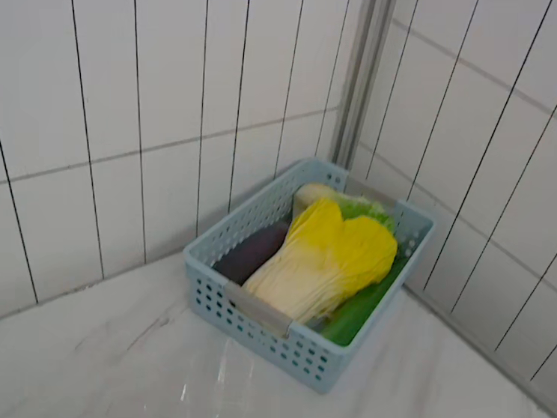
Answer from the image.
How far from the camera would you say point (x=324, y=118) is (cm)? Close to 76.1 cm.
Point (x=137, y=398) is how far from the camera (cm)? 47.1 cm from the camera.
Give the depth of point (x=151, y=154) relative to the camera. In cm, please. The depth is 59.7 cm.
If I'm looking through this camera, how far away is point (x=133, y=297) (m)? Close to 0.568 m.
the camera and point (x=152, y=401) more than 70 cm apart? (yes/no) No.
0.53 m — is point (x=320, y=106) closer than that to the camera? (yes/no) No.
